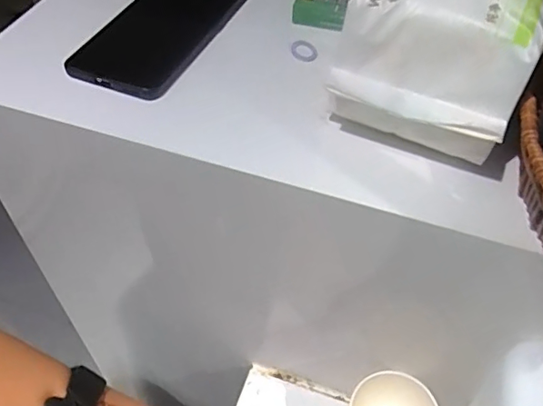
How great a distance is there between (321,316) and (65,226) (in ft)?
0.866

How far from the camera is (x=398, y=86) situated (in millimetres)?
299

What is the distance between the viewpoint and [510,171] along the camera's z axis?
12.89 inches

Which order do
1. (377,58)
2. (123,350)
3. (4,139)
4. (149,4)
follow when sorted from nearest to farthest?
(377,58)
(4,139)
(149,4)
(123,350)

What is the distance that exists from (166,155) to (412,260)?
0.174 meters

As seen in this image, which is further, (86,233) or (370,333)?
(86,233)

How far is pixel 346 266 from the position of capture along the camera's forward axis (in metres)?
0.360

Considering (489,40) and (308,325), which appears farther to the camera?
(308,325)

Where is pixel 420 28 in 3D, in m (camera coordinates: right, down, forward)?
(0.081, -0.095, 0.278)

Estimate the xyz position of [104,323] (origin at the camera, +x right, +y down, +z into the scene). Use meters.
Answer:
(-0.204, 0.148, 0.624)

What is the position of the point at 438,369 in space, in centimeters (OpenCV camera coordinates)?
(13.9, 13.8, 42.6)

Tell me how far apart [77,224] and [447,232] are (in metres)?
0.347

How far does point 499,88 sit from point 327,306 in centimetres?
21.7

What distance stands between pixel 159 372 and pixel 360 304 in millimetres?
355

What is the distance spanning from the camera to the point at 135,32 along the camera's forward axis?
41.4cm

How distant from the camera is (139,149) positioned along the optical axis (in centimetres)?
34.0

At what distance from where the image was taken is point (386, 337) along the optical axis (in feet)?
1.399

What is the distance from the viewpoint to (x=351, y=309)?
0.411 m

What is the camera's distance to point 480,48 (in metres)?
0.269

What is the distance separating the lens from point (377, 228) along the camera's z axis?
0.313 meters

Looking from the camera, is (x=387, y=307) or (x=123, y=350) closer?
(x=387, y=307)

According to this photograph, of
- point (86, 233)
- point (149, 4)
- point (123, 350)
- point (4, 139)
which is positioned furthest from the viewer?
point (123, 350)

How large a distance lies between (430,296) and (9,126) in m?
0.329
